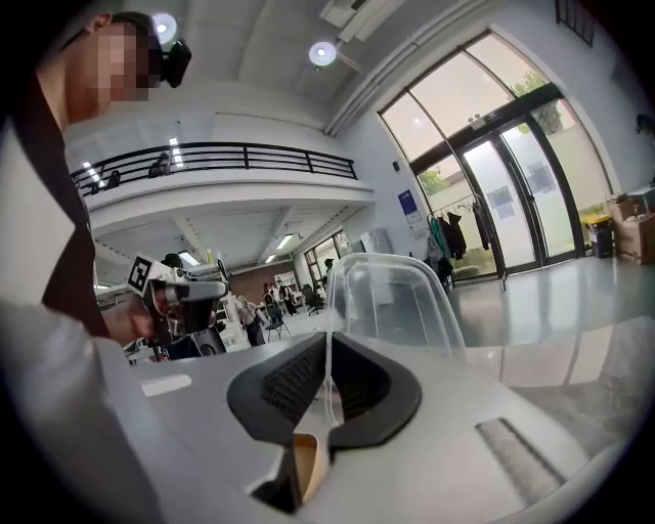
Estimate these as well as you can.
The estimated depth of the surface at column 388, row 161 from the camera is 2.943 metres.
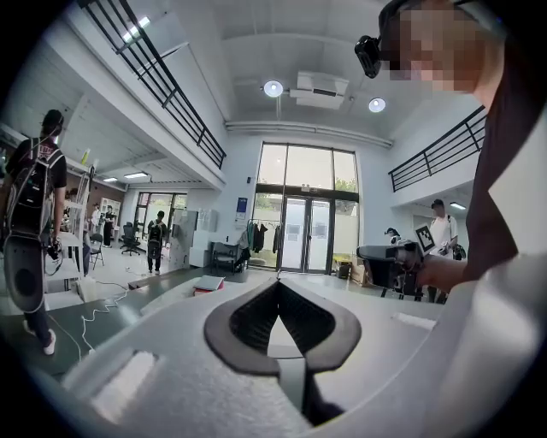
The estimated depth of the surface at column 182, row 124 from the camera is 1.992 metres.
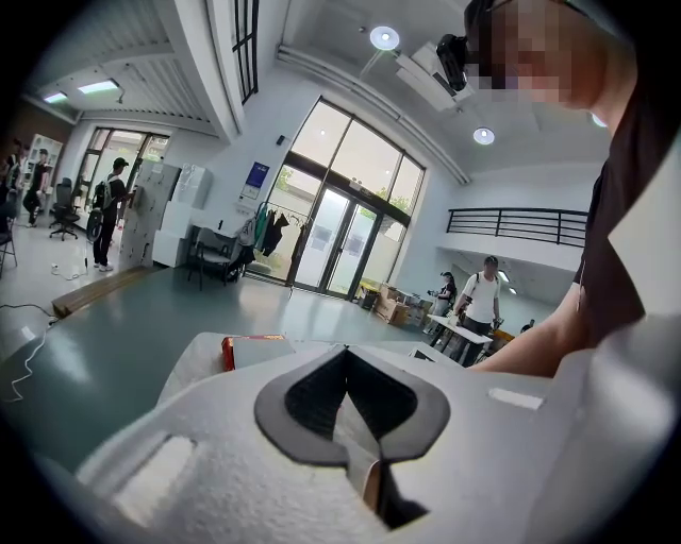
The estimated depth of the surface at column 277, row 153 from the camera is 2.485 metres.
